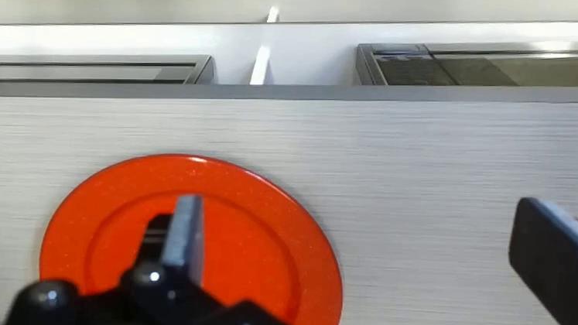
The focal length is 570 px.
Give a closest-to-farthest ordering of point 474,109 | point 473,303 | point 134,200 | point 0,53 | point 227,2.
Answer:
point 474,109 < point 134,200 < point 473,303 < point 0,53 < point 227,2

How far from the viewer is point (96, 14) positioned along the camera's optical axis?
125.7 cm

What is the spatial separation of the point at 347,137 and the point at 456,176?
0.09m

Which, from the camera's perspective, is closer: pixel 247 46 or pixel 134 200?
pixel 134 200

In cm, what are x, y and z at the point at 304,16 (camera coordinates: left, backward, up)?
(-3.2, -123.3, 31.7)

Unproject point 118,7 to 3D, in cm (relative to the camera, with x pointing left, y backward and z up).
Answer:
(38.5, -125.3, 35.1)

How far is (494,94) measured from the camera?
0.44m

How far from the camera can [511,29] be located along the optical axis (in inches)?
33.27

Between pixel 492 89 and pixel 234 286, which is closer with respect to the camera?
pixel 492 89

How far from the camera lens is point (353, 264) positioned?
0.49 m

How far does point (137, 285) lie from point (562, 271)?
3.90 inches

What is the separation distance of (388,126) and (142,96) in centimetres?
19.2

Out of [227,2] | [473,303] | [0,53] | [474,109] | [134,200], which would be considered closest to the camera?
[474,109]

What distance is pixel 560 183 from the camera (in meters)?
0.45

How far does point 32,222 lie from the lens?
48.7 centimetres

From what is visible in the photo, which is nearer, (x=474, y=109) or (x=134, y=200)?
(x=474, y=109)

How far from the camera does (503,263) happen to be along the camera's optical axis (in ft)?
1.57

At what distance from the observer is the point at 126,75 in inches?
29.91

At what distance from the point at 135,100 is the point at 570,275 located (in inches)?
14.21

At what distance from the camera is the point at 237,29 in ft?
2.87

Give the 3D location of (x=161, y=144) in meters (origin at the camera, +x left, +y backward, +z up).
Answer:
(0.103, -0.451, 0.015)

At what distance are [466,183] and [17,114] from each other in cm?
36.3

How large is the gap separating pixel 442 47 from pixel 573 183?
41.9 cm
